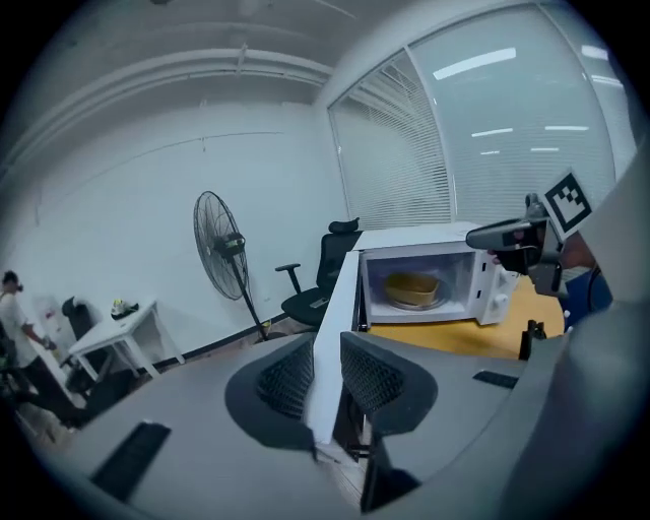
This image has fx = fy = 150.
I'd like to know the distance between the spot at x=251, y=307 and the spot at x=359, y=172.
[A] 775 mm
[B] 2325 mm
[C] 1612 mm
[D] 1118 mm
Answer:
[C] 1612 mm
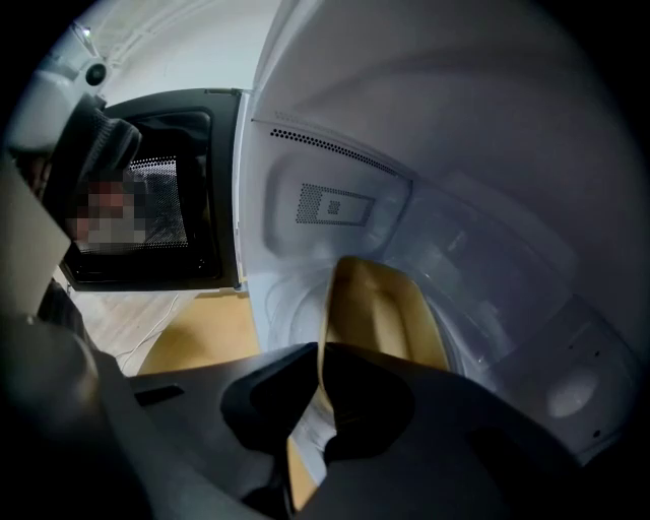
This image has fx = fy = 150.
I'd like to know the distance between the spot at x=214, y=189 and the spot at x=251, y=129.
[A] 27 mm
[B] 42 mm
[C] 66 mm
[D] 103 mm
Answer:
[C] 66 mm
